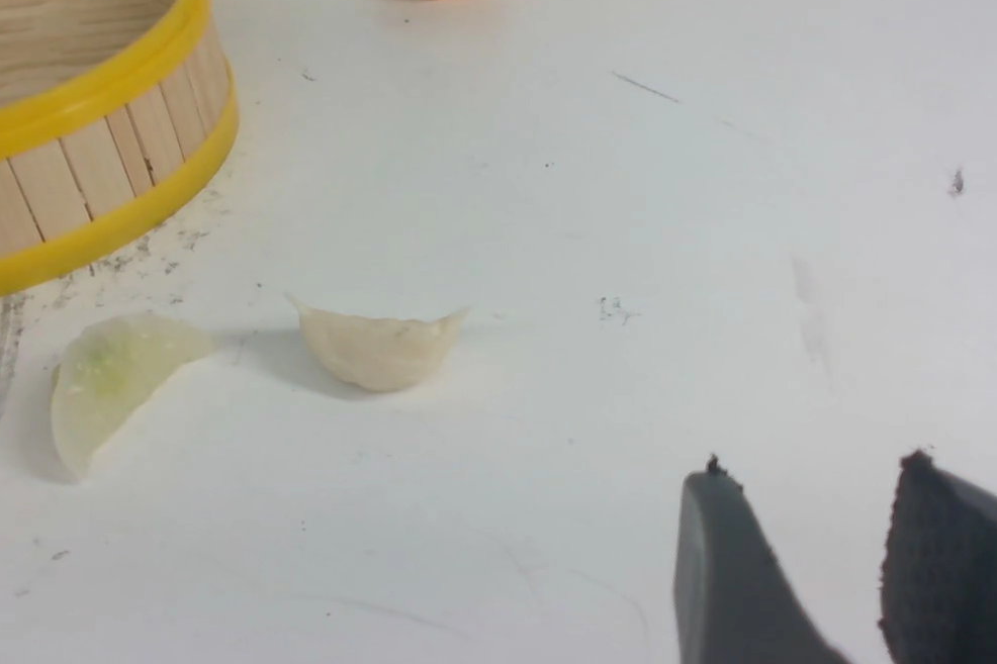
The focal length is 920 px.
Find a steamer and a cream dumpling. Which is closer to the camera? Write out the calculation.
Steamer: pixel (41, 180), depth ~ 32.8 cm
Cream dumpling: pixel (376, 346), depth ~ 28.7 cm
Comparison: 28.7 < 32.8
Answer: cream dumpling
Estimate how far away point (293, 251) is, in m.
0.354
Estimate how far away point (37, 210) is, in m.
0.334
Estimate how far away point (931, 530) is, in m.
0.097
